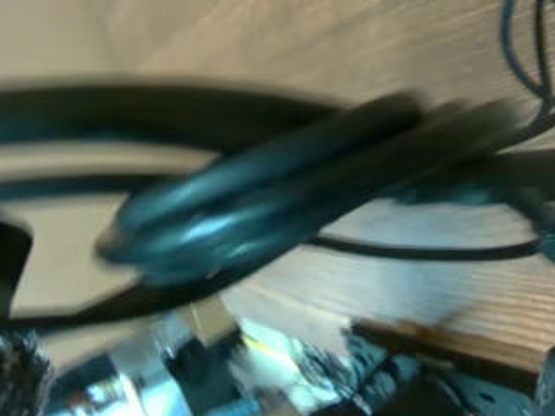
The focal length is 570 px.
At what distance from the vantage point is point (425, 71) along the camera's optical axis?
0.384 meters

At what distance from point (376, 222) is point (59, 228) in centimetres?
56.0

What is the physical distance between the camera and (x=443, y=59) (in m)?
0.368

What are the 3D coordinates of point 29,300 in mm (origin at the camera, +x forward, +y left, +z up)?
(865, 364, -134)

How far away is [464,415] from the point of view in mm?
470

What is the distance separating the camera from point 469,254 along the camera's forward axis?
0.431 meters

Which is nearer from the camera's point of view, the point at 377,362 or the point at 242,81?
the point at 377,362

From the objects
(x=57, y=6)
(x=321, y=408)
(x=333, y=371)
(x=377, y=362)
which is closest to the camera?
(x=321, y=408)

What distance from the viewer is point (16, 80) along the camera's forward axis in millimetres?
854

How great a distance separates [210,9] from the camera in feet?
1.950

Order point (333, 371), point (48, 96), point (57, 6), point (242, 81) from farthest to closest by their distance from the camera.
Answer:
point (57, 6) > point (333, 371) > point (242, 81) > point (48, 96)

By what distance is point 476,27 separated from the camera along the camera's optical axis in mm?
335

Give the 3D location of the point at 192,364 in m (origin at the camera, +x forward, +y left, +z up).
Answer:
(3.489, 0.496, -0.915)

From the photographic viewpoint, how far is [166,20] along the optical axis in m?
0.699

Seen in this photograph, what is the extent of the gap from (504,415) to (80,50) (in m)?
0.781

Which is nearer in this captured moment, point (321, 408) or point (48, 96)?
point (48, 96)

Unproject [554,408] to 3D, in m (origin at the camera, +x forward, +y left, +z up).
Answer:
(0.094, -0.045, -0.032)

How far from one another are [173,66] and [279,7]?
28.3 centimetres

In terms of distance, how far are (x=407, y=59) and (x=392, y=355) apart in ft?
0.913

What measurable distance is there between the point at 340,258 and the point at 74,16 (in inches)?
23.69

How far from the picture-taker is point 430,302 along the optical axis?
1.636ft

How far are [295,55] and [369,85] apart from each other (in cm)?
9.4
